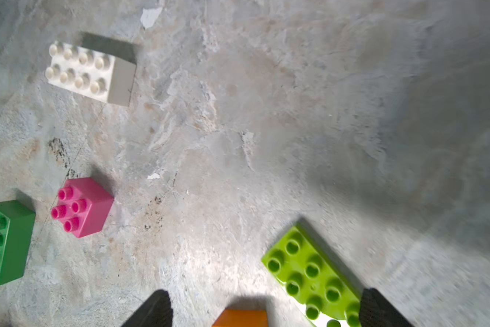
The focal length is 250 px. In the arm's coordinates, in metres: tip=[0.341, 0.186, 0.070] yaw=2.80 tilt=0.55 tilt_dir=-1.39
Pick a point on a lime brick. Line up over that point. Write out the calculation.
Lime brick: pixel (300, 266)
Going straight down, the gripper lands at: (292, 249)
Offset right in the image: about 0.005 m
Offset up in the image: about -0.010 m
Image right, in the arm's axes = (cos(yaw), sin(yaw)) = (cos(2.80), sin(2.80)) = (-0.942, 0.335)
Image up, in the arm's axes = (-sin(yaw), cos(yaw)) = (-0.335, -0.942)
Move = offset right * image right + offset up * image up = 0.005 * (-0.942, 0.335) + (-0.010) * (-0.335, -0.942) = (-0.001, 0.011) m
Target = tip + move = (0.341, 0.186) + (-0.001, 0.011) = (0.340, 0.197) m
Distance to move = sqrt((-0.001)^2 + 0.011^2) = 0.011 m
Lined up already (within 0.02 m)? 0.011 < 0.02, so yes
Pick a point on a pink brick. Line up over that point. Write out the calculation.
Pink brick: pixel (84, 206)
Going straight down, the gripper lands at: (292, 249)
Offset right in the image: about -0.161 m
Offset up in the image: about 0.017 m
Image right, in the arm's axes = (cos(yaw), sin(yaw)) = (cos(2.80), sin(2.80)) = (-0.942, 0.335)
Image up, in the arm's axes = (-sin(yaw), cos(yaw)) = (-0.335, -0.942)
Move = offset right * image right + offset up * image up = -0.161 * (-0.942, 0.335) + 0.017 * (-0.335, -0.942) = (0.146, -0.070) m
Target = tip + move = (0.341, 0.186) + (0.146, -0.070) = (0.487, 0.116) m
Distance to move = sqrt(0.146^2 + (-0.070)^2) = 0.162 m
Lined up already (within 0.02 m)? 0.162 >= 0.02, so no
